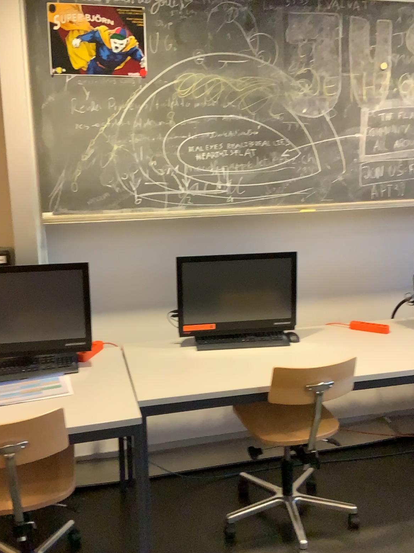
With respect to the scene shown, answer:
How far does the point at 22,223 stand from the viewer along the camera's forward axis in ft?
8.28

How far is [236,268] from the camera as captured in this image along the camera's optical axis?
2.65m

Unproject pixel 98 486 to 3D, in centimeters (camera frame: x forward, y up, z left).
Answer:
(285, -104, 54)

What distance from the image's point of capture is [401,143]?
289 centimetres

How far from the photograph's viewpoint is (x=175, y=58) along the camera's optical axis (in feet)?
8.38

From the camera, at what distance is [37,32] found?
2.41 meters

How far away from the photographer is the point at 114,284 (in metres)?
2.94

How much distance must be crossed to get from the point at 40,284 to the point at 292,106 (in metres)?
1.45

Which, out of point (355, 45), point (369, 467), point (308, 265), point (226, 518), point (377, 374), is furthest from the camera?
point (308, 265)

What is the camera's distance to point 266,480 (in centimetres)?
273

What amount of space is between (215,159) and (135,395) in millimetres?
1184

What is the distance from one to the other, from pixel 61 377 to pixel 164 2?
1.70 m

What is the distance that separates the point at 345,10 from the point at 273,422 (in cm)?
196

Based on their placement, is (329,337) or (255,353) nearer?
(255,353)

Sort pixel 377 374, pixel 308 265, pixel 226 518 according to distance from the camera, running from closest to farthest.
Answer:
1. pixel 377 374
2. pixel 226 518
3. pixel 308 265

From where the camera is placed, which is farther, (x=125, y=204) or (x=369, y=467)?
(x=369, y=467)

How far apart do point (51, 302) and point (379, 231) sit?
188 centimetres

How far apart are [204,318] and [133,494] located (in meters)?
0.87

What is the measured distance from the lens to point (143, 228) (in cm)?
291

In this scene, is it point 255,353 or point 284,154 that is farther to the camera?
point 284,154

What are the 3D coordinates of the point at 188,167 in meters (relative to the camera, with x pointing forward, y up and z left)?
(2.66, 0.52, 0.09)

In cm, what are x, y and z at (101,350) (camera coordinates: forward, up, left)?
(262, -34, 49)

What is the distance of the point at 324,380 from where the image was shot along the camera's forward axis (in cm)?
222
